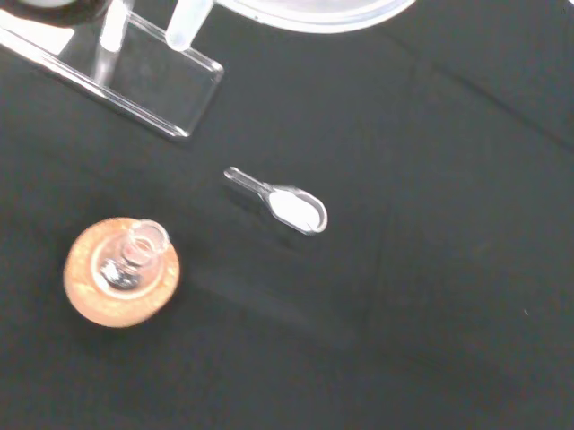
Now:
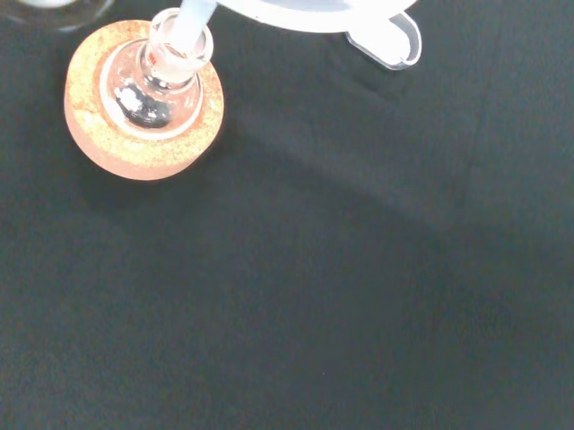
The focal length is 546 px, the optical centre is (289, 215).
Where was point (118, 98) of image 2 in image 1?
[103, 273]
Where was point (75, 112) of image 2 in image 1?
[73, 283]
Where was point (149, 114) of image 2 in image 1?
[124, 281]
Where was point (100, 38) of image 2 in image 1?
[94, 232]
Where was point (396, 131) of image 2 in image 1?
[312, 279]
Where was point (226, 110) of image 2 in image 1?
[180, 274]
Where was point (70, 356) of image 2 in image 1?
out of view
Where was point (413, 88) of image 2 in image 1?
[323, 246]
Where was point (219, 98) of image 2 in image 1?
[175, 266]
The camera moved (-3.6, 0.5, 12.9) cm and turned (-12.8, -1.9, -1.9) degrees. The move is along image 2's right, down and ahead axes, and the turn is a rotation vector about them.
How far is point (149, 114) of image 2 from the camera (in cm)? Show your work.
Same point in image 1: (124, 281)
Lens distortion: small
Corrected for the turn = (124, 281) rotated by (12.8, 1.9, 1.9) degrees = (144, 153)
Disparity in y = 153 - 114 = 39 px
Pixels from centre = 153 - 215 = -62 px
Depth = (focal length × move down - pixels from centre × move ahead) / disparity = (546 × 0.5 - (-62) × 12.9) / 39 = (273 - (-799.8)) / 39 = 1072.8 / 39 = 27.5 cm
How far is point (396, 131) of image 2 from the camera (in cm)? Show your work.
Same point in image 1: (312, 279)
Lens distortion: small
Corrected for the turn = (312, 279) rotated by (12.8, 1.9, 1.9) degrees = (330, 158)
Disparity in x = 330 - 396 = -66 px
Pixels from centre = 330 - 289 = 41 px
Depth = (focal length × move right - pixels from centre × move ahead) / disparity = (546 × (-3.6) - 41 × 12.9) / (-66) = (-1965.6 - 528.9) / (-66) = -2494.5 / (-66) = 37.8 cm
